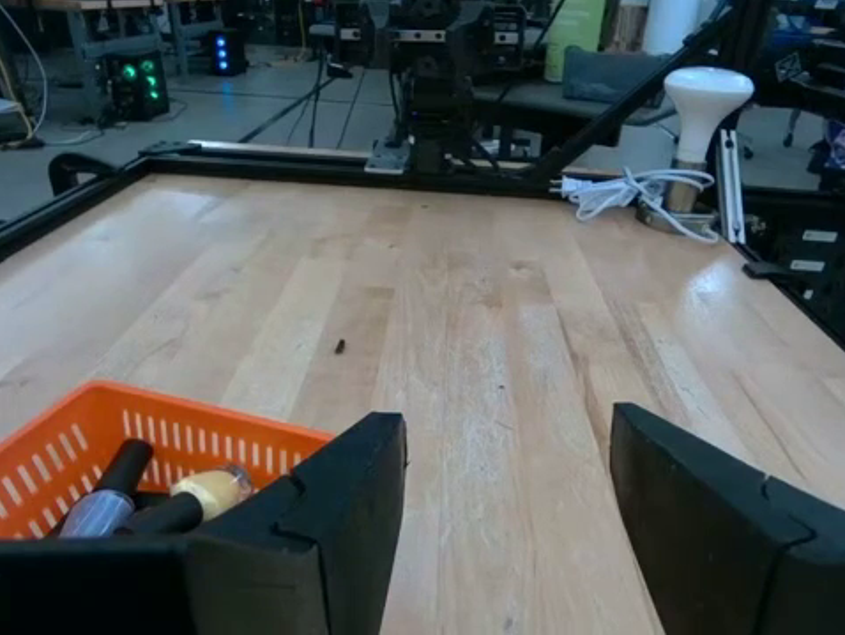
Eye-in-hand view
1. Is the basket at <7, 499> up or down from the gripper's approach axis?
down
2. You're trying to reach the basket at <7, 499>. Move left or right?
left
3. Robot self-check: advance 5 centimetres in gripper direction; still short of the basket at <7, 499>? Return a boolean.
true
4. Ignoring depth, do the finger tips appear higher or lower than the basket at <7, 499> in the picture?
higher
